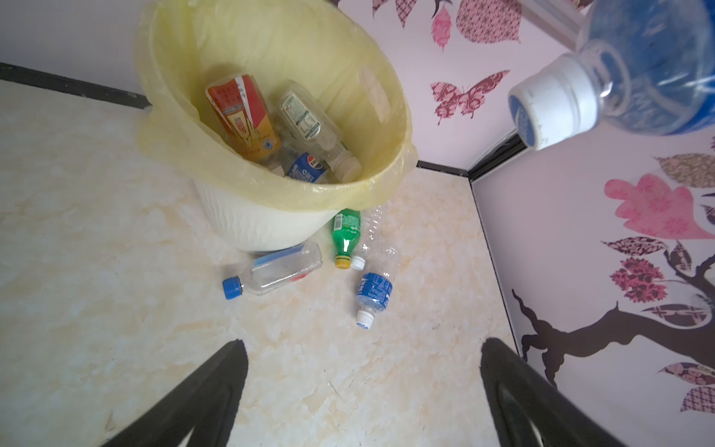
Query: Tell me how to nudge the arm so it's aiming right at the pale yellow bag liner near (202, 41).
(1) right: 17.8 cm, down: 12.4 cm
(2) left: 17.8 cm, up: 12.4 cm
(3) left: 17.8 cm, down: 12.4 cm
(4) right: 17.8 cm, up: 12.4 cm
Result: (2) left: 17.8 cm, up: 12.4 cm
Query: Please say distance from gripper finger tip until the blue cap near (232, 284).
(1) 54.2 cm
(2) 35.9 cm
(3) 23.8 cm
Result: (2) 35.9 cm
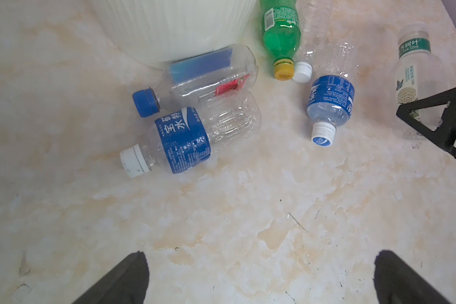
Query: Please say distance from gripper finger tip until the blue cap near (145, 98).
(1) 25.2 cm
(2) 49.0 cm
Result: (1) 25.2 cm
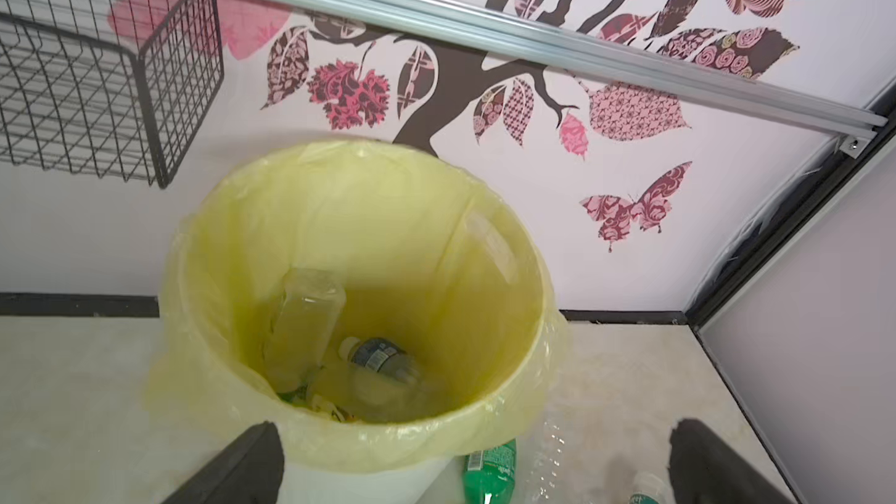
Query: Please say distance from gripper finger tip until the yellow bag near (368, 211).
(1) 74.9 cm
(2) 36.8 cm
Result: (2) 36.8 cm
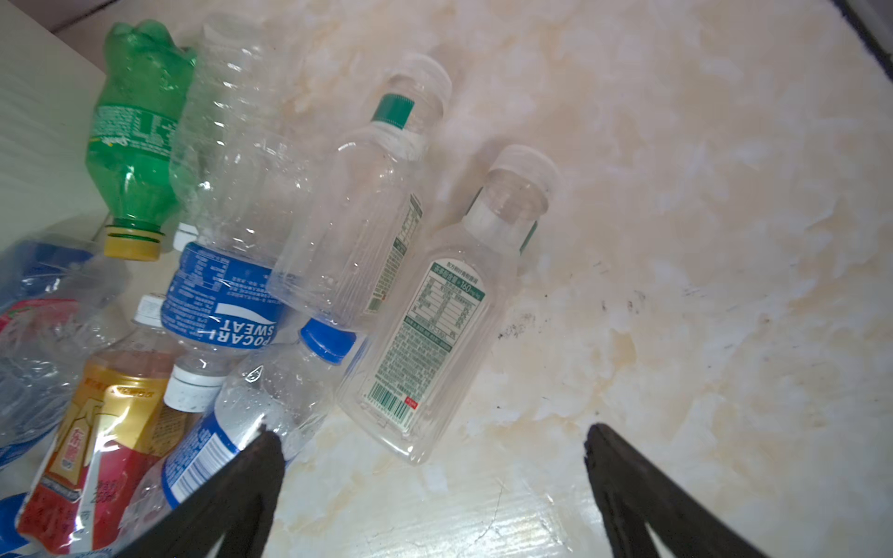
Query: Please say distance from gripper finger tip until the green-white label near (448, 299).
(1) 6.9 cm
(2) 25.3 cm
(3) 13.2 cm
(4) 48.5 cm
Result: (1) 6.9 cm
